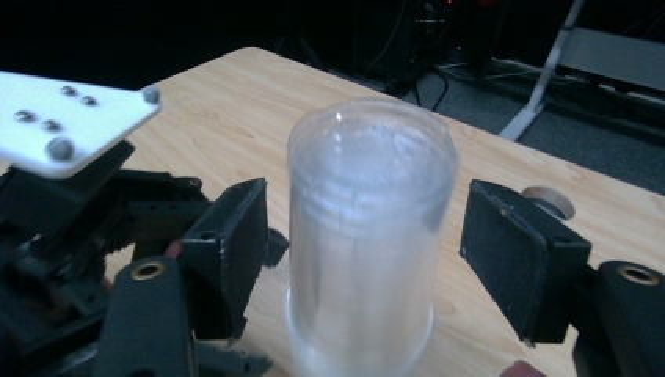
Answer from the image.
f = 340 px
**Question:** does the spot at pixel 551,137 sit closer to the lens than the spot at pixel 99,212 does
[A] Yes
[B] No
**Answer:** [B]

**Question:** What's the range from the camera to the spot at pixel 603,29?
[A] 2510 mm
[B] 743 mm
[C] 4615 mm
[D] 1365 mm
**Answer:** [D]

**Question:** Looking at this photo, what's the depth of the spot at pixel 74,250?
[A] 133 mm
[B] 68 mm
[C] 263 mm
[D] 34 mm
**Answer:** [A]

**Question:** How far is the spot at pixel 87,289 from me, looking through this camera?
[A] 130 mm
[B] 13 mm
[C] 28 mm
[D] 60 mm
**Answer:** [A]

**Question:** how much behind the spot at pixel 162,148 is the spot at pixel 640,172
[A] 318 mm
[B] 532 mm
[C] 888 mm
[D] 1485 mm
**Answer:** [C]

**Question:** dist the spot at pixel 603,29 to the spot at pixel 640,172?
[A] 591 mm
[B] 894 mm
[C] 391 mm
**Answer:** [A]

**Question:** In the actual world, the spot at pixel 74,250 is how far from the spot at pixel 99,212?
**Answer:** 22 mm

